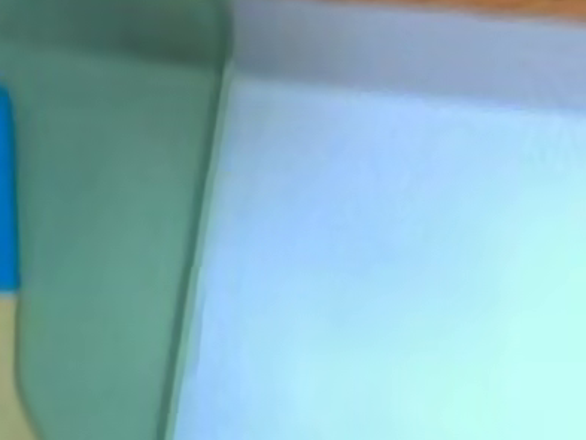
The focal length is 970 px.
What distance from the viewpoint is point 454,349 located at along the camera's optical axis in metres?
0.365

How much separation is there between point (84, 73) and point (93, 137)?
2.6 centimetres

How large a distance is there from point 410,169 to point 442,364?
0.073 metres

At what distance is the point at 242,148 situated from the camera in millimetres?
372

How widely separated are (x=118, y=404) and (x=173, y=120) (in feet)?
0.363

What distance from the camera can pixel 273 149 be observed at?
1.223ft

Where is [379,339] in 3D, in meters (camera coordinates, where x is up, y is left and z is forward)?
(-0.044, -0.030, 0.365)

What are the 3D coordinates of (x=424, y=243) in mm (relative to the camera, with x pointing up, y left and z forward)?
(-9, -47, 370)

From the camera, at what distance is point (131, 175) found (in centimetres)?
36.8

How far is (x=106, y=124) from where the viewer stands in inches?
14.57

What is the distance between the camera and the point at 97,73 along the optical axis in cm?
37.2

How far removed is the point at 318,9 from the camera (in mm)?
380

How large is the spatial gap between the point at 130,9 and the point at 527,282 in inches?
7.14

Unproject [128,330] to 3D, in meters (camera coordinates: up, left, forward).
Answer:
(-0.042, 0.063, 0.361)

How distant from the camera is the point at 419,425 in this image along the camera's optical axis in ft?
1.187

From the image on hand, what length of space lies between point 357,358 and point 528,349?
6.1cm

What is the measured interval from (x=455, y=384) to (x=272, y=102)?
0.409ft

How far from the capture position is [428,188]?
0.373 m
